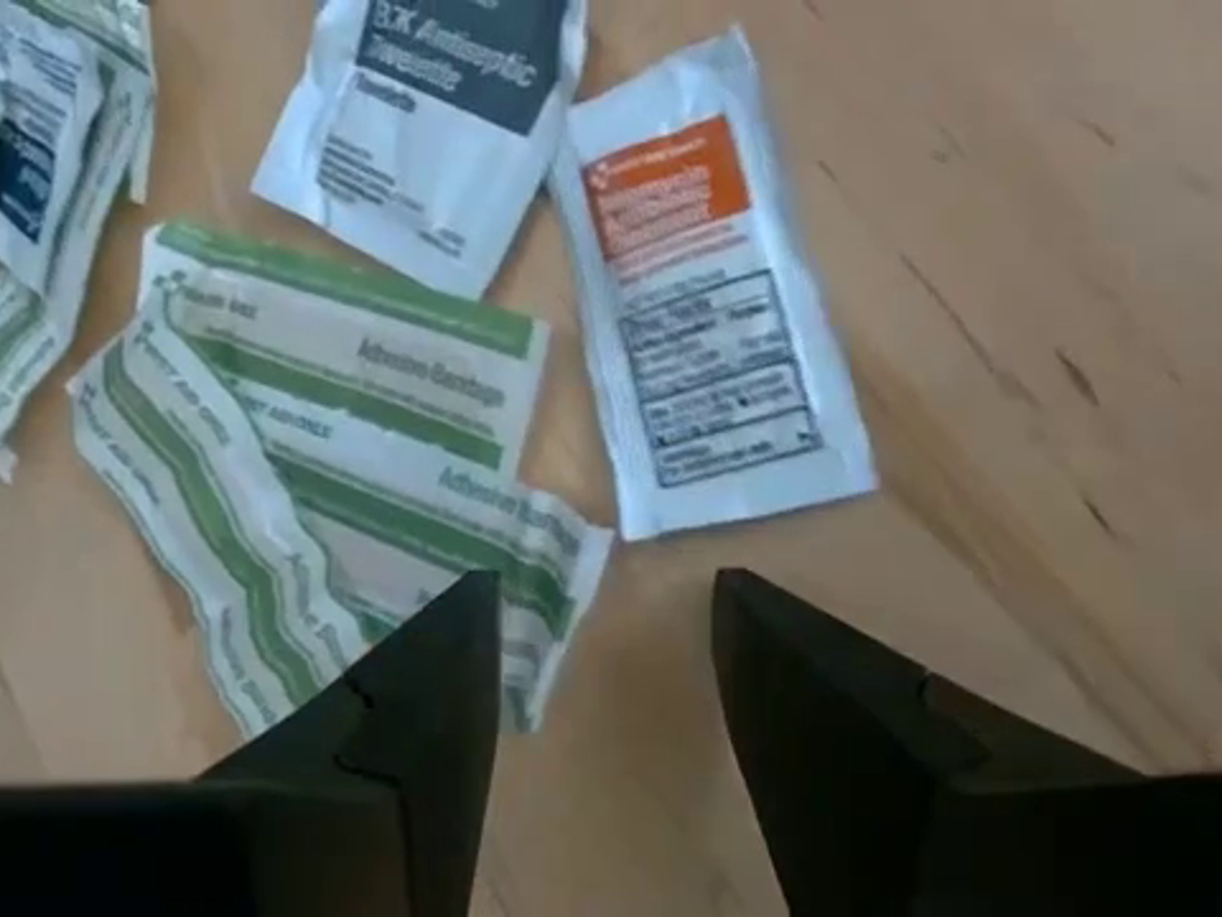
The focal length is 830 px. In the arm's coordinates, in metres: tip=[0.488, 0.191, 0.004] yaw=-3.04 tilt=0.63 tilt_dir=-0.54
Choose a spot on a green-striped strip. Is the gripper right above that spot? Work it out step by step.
Green-striped strip: pixel (342, 495)
Where the gripper would land: (639, 589)
Error right in the picture ≈ -0.050 m
Error up in the picture ≈ 0.012 m
Picture right, in the arm's axes = (cos(yaw), sin(yaw)) = (cos(-3.04), sin(-3.04)) = (-0.995, -0.101)
Picture up, in the arm's axes = (-sin(yaw), cos(yaw)) = (0.101, -0.995)
Move = error right · picture right + error up · picture up = -0.050 · (-0.995, -0.101) + 0.012 · (0.101, -0.995) = (0.051, -0.007) m
Target = tip + move = (0.488, 0.191) + (0.051, -0.007) = (0.539, 0.184) m
Distance to move = √(0.051² + (-0.007)²) = 0.051 m
Lined up (within 0.02 m)? 0.051 ≥ 0.02, so no
